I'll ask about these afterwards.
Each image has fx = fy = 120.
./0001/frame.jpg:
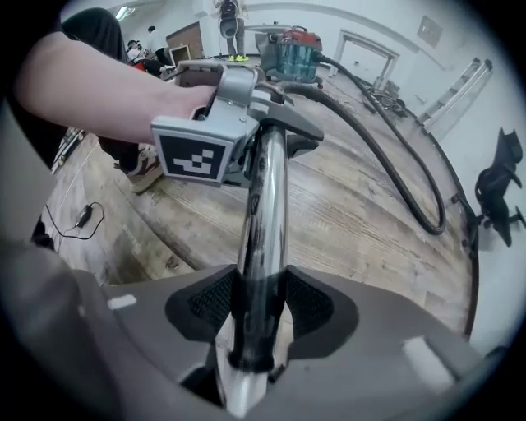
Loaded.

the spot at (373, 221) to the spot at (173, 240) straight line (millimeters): 558
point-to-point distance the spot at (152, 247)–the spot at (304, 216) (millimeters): 405
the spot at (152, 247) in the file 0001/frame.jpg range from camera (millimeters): 254
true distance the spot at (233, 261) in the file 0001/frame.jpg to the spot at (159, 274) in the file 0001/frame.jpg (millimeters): 196
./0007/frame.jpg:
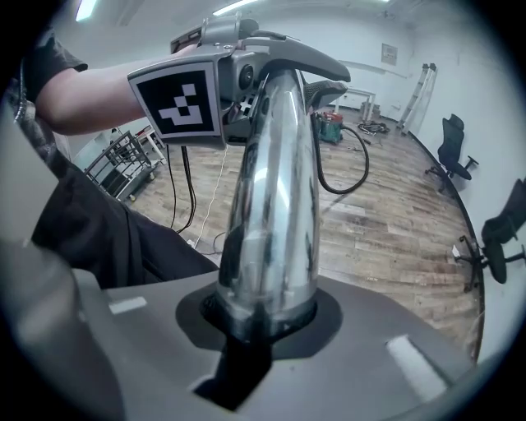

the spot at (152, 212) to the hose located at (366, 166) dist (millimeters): 2813
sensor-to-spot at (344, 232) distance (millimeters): 869
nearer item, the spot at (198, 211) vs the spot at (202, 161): spot at (198, 211)
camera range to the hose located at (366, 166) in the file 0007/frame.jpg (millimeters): 1235
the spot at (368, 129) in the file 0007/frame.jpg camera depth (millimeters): 1793
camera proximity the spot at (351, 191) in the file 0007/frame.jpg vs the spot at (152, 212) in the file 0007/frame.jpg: spot at (351, 191) in the file 0007/frame.jpg
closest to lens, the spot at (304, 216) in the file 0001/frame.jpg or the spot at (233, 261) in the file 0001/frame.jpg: spot at (233, 261) in the file 0001/frame.jpg
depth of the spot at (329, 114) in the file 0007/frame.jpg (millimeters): 1383
